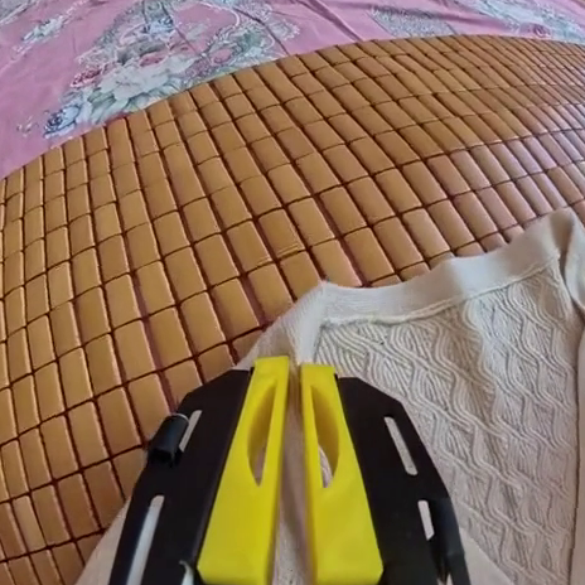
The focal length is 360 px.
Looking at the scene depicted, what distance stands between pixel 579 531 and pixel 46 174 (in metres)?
0.568

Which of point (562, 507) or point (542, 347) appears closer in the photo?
point (562, 507)

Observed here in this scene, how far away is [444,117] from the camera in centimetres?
32.3

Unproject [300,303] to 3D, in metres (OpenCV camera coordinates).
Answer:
(0.005, 0.007, 0.225)

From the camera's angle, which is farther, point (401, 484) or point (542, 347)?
point (542, 347)

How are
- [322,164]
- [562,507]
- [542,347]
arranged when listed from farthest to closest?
[322,164] → [542,347] → [562,507]

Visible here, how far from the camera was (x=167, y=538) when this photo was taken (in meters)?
0.057

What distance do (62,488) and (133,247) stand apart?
0.615 feet

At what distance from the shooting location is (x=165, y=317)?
24.1cm

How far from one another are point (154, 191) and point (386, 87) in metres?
0.256

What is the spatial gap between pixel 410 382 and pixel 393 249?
99 mm

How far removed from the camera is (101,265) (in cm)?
26.4

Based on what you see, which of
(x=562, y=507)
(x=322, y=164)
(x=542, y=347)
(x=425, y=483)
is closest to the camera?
(x=425, y=483)

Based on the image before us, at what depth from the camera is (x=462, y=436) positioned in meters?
0.195

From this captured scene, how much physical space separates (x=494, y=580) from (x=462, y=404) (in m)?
0.119

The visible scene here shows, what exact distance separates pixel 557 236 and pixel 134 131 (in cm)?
40.9

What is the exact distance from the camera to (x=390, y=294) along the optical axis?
0.779 ft

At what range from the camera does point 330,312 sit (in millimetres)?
229

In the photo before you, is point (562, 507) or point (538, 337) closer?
point (562, 507)

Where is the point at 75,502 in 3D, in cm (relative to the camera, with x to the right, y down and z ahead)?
(-15.0, 13.4, 18.5)

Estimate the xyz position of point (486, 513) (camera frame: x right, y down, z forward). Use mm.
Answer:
(122, 132, 172)

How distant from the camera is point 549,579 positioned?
144 mm

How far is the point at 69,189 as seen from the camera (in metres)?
0.307
